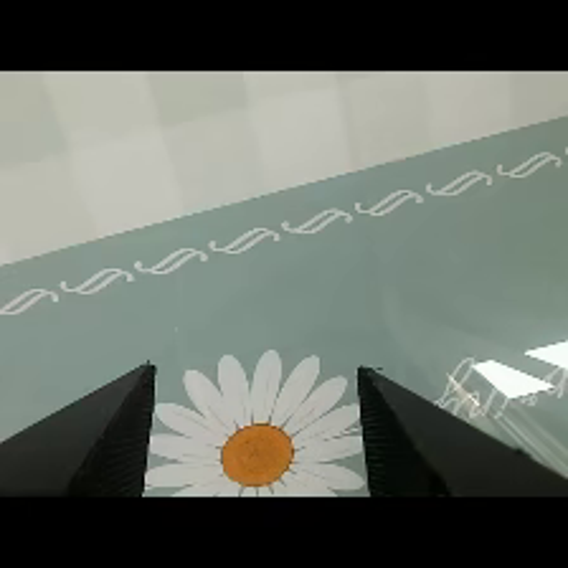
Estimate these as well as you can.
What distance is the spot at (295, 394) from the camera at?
0.308 meters
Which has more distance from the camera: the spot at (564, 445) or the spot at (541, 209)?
The spot at (564, 445)
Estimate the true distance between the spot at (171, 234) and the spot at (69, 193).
0.046 meters
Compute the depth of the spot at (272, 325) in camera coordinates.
0.295 meters
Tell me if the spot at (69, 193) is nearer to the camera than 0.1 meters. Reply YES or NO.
NO
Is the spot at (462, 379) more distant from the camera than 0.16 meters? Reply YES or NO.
YES
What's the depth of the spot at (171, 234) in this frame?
0.274 meters
